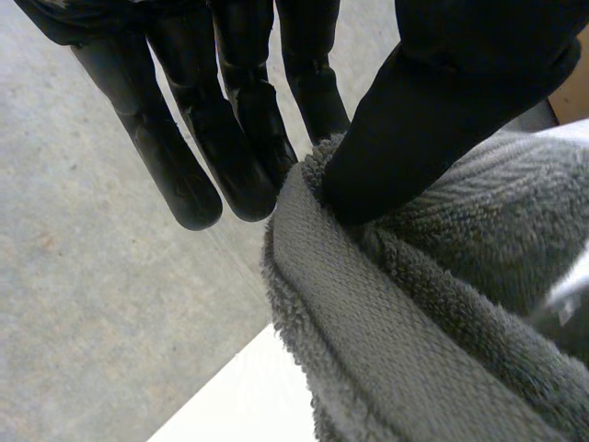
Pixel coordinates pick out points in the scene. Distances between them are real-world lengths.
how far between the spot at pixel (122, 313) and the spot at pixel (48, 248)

Around 17.4 centimeters.

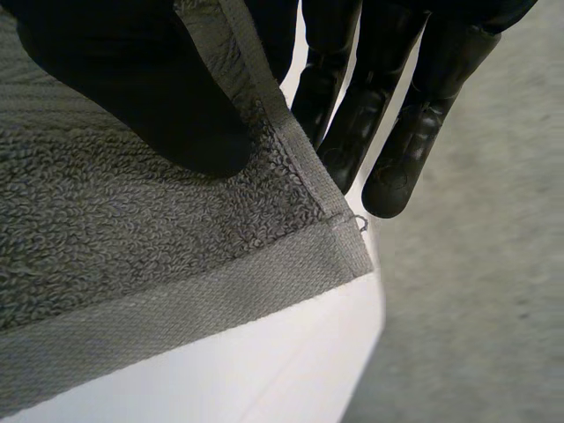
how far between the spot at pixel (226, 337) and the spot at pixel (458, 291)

Around 47.3 centimeters.

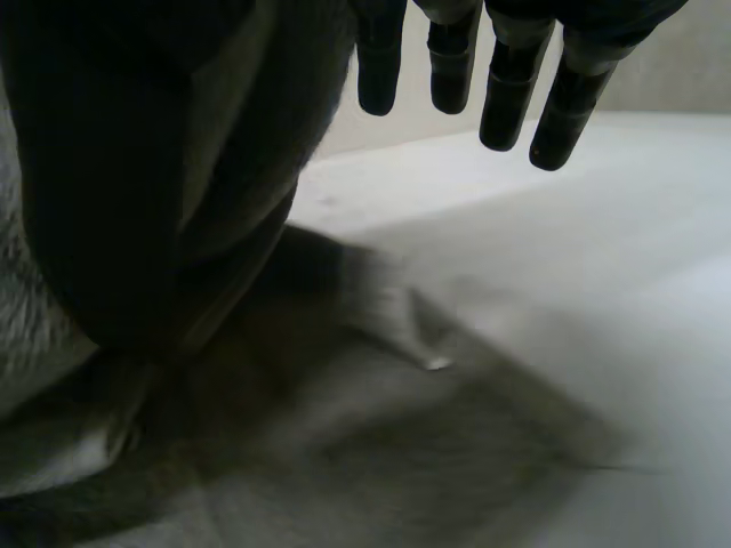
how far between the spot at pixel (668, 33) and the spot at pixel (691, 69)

Around 6.2 centimeters.

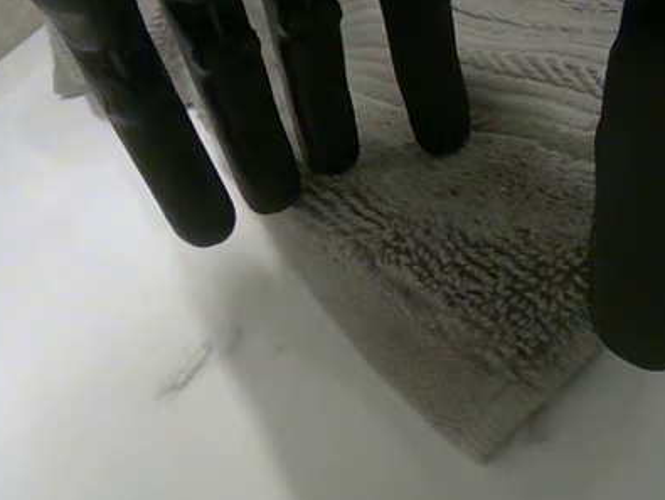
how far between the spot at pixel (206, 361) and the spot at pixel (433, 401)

Around 6.6 centimeters.

